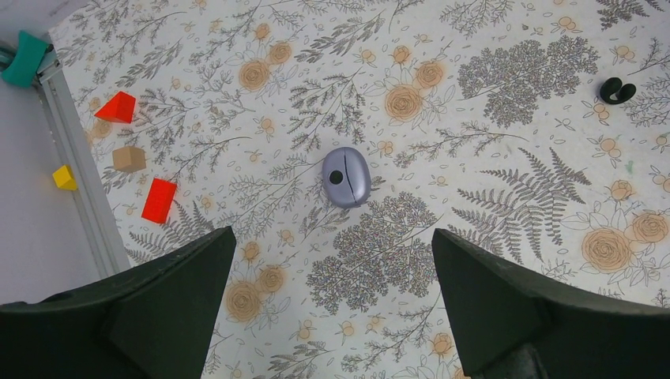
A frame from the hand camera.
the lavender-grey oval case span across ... 4.7 centimetres
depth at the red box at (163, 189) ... 40.4 centimetres
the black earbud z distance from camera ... 31.5 centimetres
